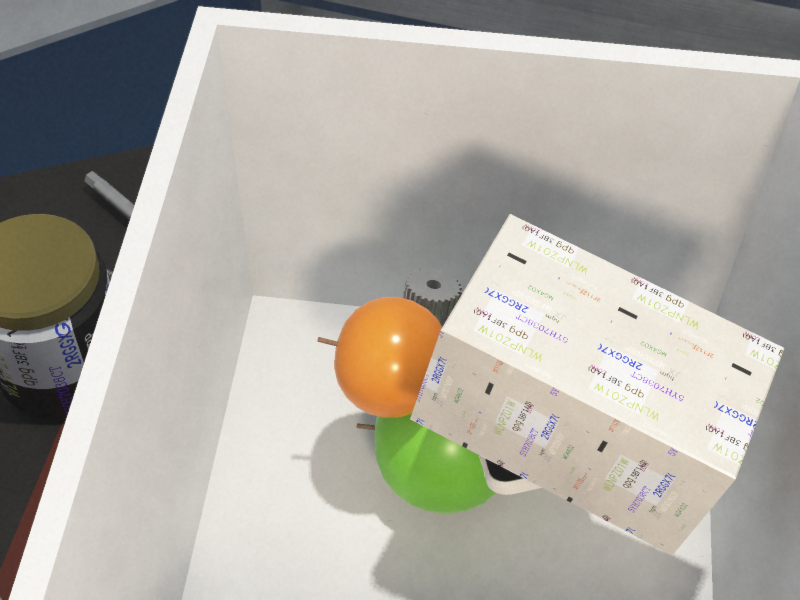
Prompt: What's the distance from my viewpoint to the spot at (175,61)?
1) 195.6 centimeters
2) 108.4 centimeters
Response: 1

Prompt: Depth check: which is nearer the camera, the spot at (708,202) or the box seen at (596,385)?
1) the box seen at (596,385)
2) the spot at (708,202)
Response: 1

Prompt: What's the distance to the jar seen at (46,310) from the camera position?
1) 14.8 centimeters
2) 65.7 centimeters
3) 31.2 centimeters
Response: 2

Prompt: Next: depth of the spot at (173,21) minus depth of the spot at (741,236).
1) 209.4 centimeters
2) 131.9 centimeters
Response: 2

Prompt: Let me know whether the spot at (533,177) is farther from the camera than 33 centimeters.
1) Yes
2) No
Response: 1

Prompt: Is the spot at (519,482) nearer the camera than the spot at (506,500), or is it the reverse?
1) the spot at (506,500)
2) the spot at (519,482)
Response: 2

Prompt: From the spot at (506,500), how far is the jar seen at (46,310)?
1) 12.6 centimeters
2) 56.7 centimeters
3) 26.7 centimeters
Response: 3

